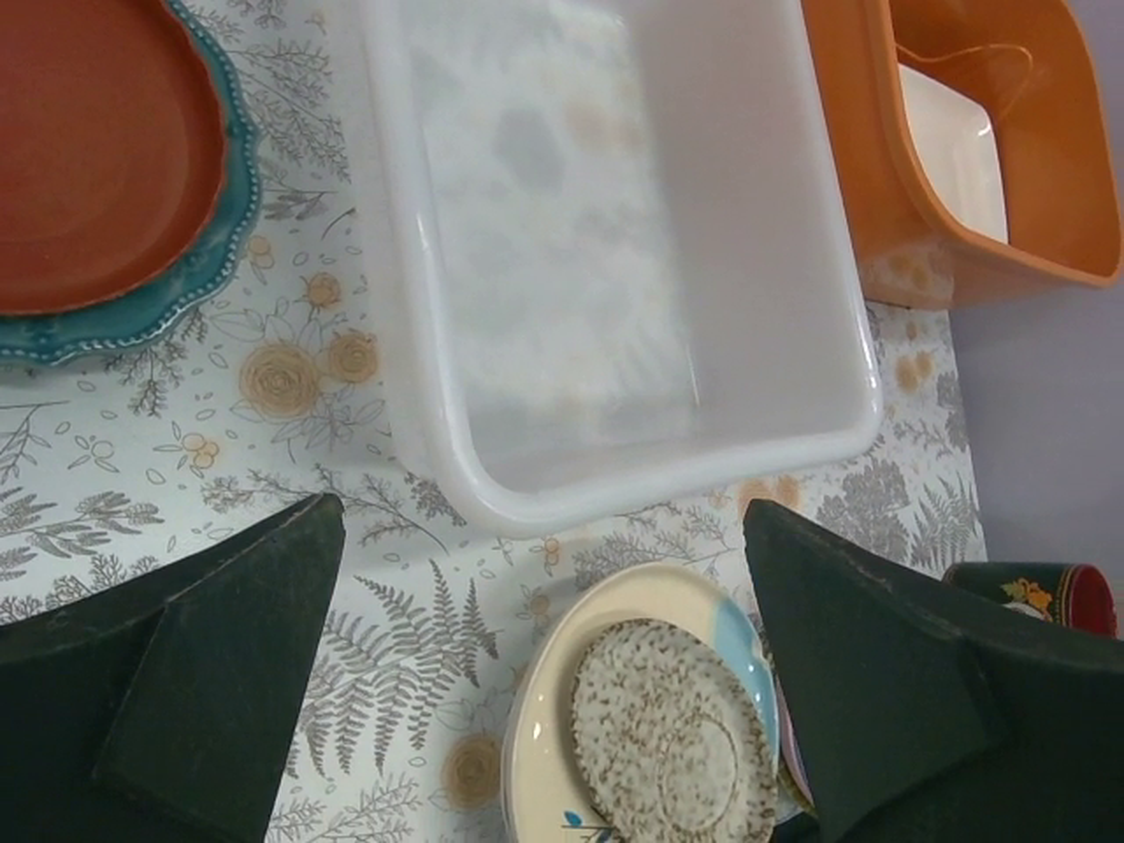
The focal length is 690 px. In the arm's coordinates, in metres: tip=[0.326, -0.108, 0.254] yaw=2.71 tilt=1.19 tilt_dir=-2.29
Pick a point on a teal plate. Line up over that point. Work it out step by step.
Teal plate: at (130, 320)
Going straight down, the gripper lands at: (269, 549)
Error right in the picture ~ -0.073 m
Error up in the picture ~ 0.094 m
Picture right, in the arm's axes = (cos(yaw), sin(yaw)) = (cos(2.71), sin(2.71)) = (-0.908, 0.418)
Picture up, in the arm's axes = (-sin(yaw), cos(yaw)) = (-0.418, -0.908)
Move = error right * picture right + error up * picture up = -0.073 * (-0.908, 0.418) + 0.094 * (-0.418, -0.908) = (0.027, -0.116) m
Goal = tip + move = (0.326, -0.108) + (0.027, -0.116) = (0.353, -0.224) m
Distance to move = sqrt(0.027**2 + (-0.116)**2) = 0.119 m
Lined up before the move (within 0.02 m)? 0.119 >= 0.02, so no
